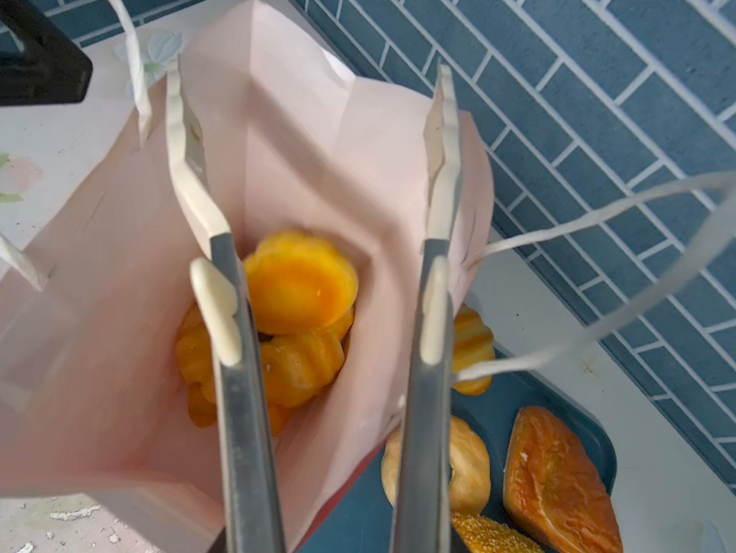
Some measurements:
> Sweeping your gaze down the frame from its upper edge, which would you notice first, the flat reddish-brown pastry at (554, 488) or the small ridged bun at (470, 338)?
1) the flat reddish-brown pastry
2) the small ridged bun
2)
> Scanning the photo bottom row first and moving up, which gets encountered later, the flat reddish-brown pastry at (554, 488) or the small ridged bun at (470, 338)?
1) the small ridged bun
2) the flat reddish-brown pastry
1)
